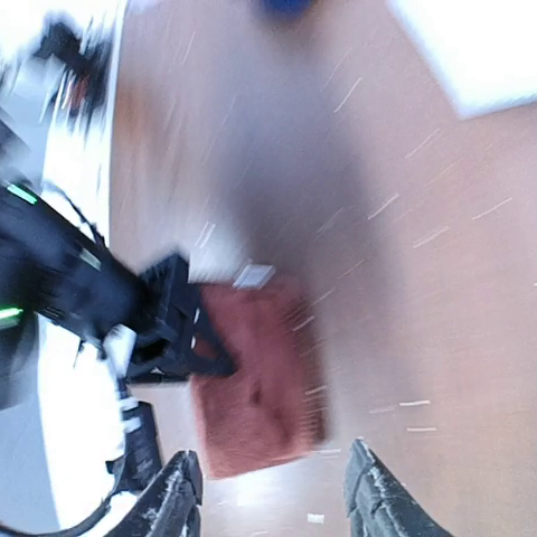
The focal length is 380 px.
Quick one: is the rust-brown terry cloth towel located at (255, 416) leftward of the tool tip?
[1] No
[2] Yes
[2] Yes
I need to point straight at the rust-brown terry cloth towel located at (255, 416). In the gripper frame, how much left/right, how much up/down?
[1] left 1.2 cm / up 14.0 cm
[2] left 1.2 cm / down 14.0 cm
[2] left 1.2 cm / down 14.0 cm
